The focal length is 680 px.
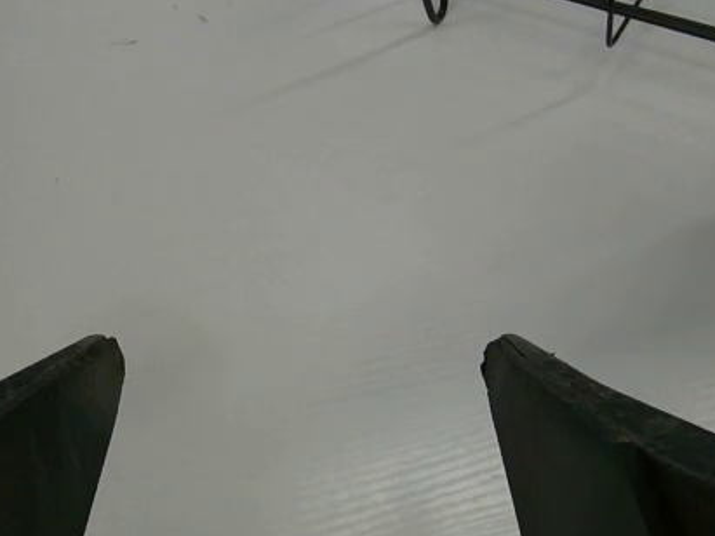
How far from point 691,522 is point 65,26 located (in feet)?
1.583

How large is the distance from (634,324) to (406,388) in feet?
0.325

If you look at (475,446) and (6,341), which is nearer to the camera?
(475,446)

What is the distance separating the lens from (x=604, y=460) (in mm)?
89

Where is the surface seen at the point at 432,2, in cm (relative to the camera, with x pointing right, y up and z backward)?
(4.1, 14.7, -37.8)

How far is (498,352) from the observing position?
0.470ft

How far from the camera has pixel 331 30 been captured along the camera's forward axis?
1.275 feet

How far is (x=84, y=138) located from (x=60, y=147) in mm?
17

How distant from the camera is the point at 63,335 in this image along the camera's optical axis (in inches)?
14.00

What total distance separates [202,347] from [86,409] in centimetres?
20.8

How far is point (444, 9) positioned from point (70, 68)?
0.241 m

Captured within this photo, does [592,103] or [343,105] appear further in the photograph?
[343,105]

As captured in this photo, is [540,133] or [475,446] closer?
[475,446]

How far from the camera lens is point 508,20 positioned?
0.361 metres

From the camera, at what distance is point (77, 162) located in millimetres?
399

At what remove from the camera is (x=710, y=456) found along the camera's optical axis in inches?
3.14

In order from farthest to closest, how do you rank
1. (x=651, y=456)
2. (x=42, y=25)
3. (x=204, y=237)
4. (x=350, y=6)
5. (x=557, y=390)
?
(x=42, y=25) → (x=350, y=6) → (x=204, y=237) → (x=557, y=390) → (x=651, y=456)

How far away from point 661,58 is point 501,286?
0.452ft

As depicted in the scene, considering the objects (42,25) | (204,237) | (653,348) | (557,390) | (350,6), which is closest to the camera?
(557,390)

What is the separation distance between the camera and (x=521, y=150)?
33.1 centimetres

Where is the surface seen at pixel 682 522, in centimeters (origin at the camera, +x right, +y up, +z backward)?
(3.3, -2.6, -7.0)

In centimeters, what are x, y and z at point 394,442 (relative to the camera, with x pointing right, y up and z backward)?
(1.5, -7.5, -29.3)

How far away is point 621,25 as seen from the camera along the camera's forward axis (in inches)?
13.39
